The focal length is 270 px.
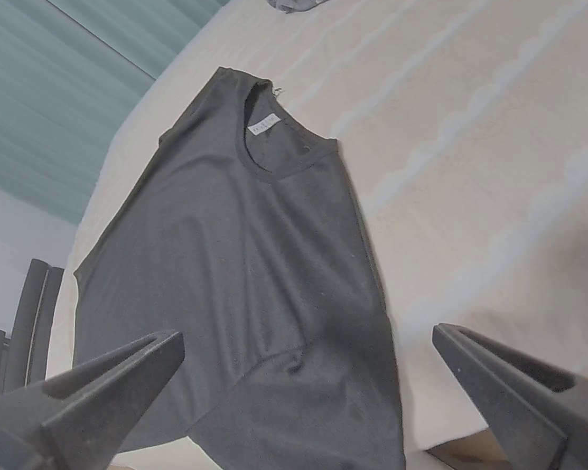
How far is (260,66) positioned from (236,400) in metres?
0.412

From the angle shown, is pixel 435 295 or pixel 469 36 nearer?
pixel 435 295

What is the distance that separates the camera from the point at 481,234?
0.410 feet

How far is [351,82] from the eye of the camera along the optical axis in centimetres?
22.7

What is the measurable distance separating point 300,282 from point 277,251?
0.037 meters

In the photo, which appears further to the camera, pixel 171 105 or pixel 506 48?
pixel 171 105

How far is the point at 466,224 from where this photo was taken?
0.131 metres

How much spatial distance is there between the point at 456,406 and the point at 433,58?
0.773ft

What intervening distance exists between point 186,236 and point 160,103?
728 millimetres

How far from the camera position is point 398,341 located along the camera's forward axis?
0.134m

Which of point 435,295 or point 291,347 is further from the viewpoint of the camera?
point 291,347

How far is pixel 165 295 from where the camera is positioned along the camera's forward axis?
28.8 cm

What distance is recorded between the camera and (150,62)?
131.5 centimetres

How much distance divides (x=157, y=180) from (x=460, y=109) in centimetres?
44.0

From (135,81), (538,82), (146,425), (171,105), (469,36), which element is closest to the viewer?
(538,82)

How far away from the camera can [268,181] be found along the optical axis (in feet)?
0.795

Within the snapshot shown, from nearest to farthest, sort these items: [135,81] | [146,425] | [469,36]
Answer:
[469,36], [146,425], [135,81]

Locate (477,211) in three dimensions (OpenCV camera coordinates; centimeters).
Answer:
(9.8, -1.0, 12.9)

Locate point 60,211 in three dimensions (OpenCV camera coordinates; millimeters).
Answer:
(-2202, -150, 2114)

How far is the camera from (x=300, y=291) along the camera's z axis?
170 mm

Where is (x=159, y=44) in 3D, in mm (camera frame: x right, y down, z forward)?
(-790, -1063, 1244)

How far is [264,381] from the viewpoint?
161 millimetres

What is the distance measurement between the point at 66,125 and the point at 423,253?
7.499 ft
